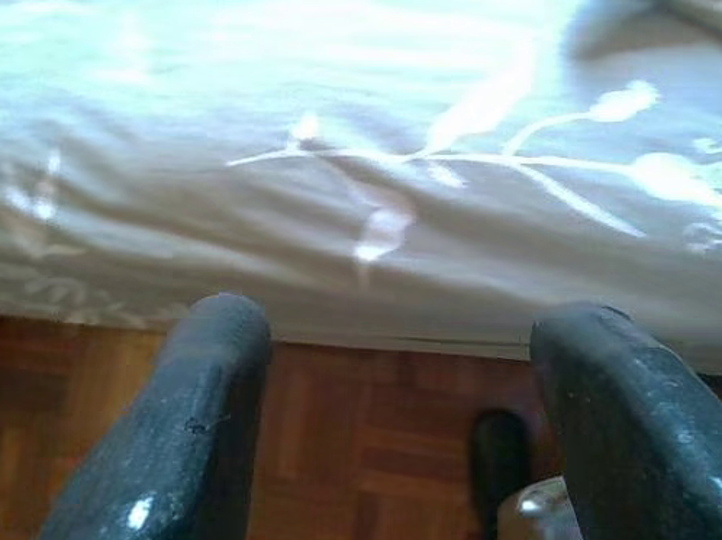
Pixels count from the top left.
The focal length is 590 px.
From this vantage point, how far off is pixel 566,29 in centimeters?
26.4 cm

camera to pixel 715,419 distance pls
I need it in centimeters.
6.3 cm

Estimate the camera's range to pixel 205,64. I need it in centimeters.
28.8 cm

Pixel 36,89 from pixel 193,12, distance in centimeters?
9.0 cm

